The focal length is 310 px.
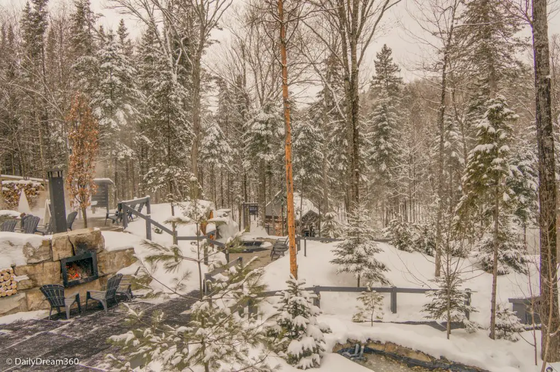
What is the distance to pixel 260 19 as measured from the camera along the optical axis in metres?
8.16

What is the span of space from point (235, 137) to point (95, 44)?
46.8 feet

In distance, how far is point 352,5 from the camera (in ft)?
41.3

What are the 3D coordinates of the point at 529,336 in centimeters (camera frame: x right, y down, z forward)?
(686, 414, 852)

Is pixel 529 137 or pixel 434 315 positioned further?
pixel 529 137

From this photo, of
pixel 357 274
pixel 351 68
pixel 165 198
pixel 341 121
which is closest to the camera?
pixel 357 274

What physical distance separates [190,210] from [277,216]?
22341mm

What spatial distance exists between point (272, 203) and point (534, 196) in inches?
715

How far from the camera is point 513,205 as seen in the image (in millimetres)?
9055

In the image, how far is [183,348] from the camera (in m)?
3.96

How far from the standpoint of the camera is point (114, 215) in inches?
622

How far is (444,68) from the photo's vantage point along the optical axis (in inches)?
489

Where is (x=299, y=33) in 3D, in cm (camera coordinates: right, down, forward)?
(110, -860, 1752)

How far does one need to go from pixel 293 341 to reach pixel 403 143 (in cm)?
3073

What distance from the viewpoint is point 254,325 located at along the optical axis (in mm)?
4438

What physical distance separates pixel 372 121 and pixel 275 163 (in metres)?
9.20

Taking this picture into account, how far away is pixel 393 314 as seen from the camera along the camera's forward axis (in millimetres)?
9727

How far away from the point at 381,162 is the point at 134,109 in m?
20.3

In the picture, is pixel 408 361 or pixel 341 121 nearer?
pixel 408 361

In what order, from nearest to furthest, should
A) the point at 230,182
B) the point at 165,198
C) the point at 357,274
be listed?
the point at 357,274, the point at 165,198, the point at 230,182

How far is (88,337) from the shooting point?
6961 mm

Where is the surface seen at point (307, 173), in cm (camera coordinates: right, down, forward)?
(210, -95, 2405)

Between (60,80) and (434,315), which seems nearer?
(434,315)
